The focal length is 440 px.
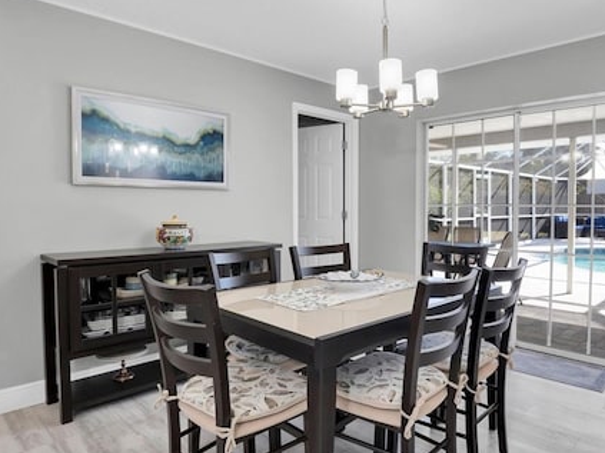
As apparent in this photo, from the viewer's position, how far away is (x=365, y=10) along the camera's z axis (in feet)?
9.18

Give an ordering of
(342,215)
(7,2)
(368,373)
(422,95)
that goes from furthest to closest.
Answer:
1. (342,215)
2. (7,2)
3. (422,95)
4. (368,373)

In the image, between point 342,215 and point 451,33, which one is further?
point 342,215

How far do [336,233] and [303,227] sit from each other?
0.47m

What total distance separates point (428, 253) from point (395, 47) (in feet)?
5.63

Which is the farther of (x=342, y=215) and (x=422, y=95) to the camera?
(x=342, y=215)

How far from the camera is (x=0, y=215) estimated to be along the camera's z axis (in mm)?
2778

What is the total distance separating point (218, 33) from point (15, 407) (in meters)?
2.83

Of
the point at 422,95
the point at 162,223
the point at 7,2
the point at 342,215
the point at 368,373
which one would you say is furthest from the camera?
the point at 342,215

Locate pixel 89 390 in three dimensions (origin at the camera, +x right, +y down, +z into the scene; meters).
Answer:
(-1.35, 1.05, 2.96)

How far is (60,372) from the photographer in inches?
105

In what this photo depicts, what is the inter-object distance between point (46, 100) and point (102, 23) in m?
0.67

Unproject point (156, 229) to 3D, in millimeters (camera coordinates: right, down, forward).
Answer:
(-1073, 18, 3372)

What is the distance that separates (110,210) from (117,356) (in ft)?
3.24

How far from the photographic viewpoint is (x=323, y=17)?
2951 mm

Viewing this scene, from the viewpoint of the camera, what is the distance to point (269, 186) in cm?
409

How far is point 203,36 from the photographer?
3.39 meters

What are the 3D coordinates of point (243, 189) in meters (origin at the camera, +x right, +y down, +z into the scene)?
(-0.50, -0.33, 3.91)

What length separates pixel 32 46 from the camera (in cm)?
284

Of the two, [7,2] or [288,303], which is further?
[7,2]

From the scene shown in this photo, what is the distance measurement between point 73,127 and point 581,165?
12.2ft

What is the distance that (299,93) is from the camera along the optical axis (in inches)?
168

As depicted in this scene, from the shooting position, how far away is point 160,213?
3.42 meters
